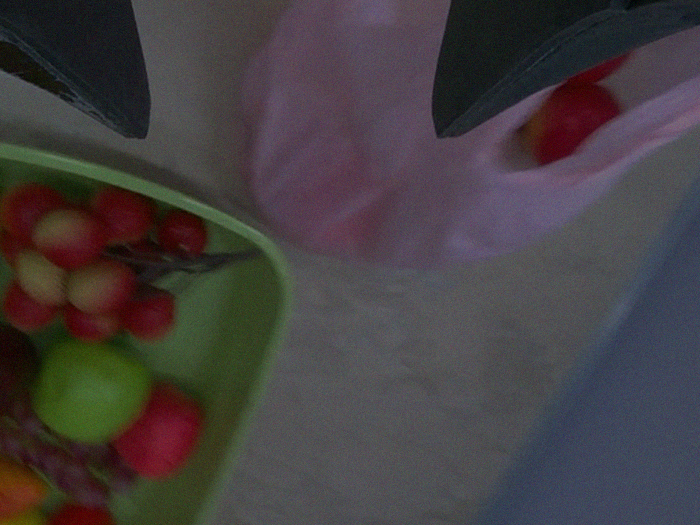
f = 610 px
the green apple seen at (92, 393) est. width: 2.9 inches
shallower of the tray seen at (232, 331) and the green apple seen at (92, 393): The green apple
